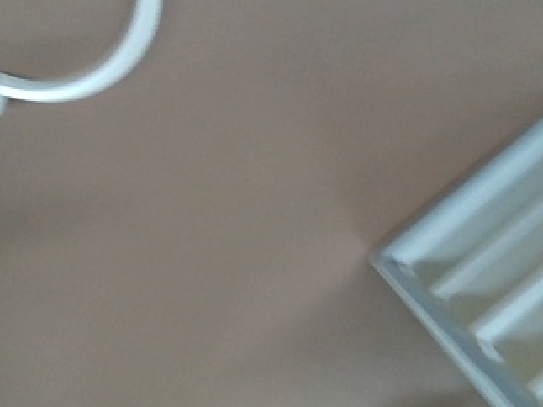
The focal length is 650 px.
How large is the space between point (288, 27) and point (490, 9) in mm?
180

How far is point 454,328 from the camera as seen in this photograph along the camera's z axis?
51.3cm

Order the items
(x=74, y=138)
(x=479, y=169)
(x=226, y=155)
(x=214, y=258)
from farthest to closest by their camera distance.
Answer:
1. (x=479, y=169)
2. (x=214, y=258)
3. (x=226, y=155)
4. (x=74, y=138)

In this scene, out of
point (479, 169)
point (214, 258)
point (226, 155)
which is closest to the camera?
point (226, 155)

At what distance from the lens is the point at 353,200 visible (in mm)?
599

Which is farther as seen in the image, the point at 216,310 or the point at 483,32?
the point at 216,310

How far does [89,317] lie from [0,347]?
7.9cm

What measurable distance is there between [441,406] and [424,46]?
0.419 m

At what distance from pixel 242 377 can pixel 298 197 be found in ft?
0.647

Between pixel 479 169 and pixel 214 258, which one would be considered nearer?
pixel 214 258

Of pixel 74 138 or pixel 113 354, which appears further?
pixel 113 354

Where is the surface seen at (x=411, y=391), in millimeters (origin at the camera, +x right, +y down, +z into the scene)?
(154, 207, 726)

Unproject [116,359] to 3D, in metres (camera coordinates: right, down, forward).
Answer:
(-0.142, 0.143, 0.595)

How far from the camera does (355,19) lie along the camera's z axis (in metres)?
0.527

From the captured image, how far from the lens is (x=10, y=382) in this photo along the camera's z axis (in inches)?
22.57

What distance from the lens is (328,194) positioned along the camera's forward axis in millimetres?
588

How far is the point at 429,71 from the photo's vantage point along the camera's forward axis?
56.6 centimetres

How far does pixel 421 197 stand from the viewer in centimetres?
62.0

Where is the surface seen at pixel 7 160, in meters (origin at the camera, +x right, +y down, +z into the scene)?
(-0.203, -0.033, 0.492)

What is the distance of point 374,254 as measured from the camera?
2.062ft

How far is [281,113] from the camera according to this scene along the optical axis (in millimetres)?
543

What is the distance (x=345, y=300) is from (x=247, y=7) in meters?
0.299

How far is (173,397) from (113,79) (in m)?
0.318
